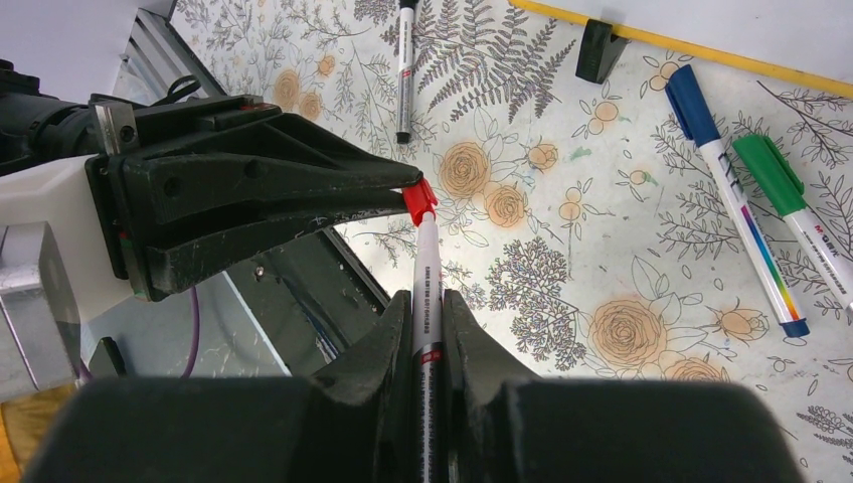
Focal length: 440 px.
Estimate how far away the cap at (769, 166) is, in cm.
20.3
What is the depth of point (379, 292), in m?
0.35
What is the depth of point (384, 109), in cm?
34.4
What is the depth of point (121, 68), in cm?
61.9
